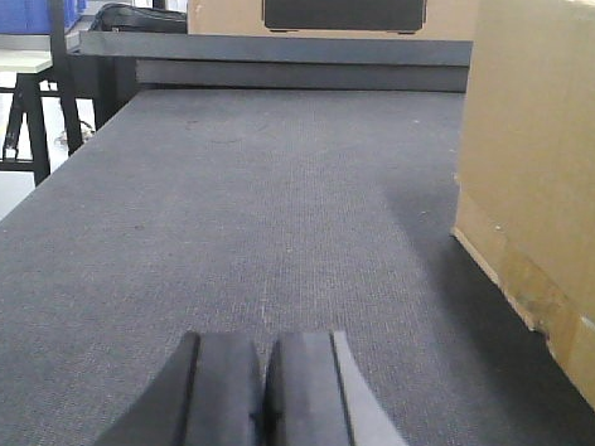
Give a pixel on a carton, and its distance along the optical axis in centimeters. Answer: <569, 171>, 34.2cm
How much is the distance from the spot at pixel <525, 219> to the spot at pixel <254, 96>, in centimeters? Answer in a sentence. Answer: They're about 64.1cm apart.
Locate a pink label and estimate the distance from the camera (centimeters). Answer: This photo doesn't show any pink label.
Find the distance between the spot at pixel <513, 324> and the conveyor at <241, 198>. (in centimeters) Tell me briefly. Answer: Close to 27.6cm.
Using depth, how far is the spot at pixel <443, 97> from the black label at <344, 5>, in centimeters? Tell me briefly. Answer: Roughly 22.4cm in a straight line.
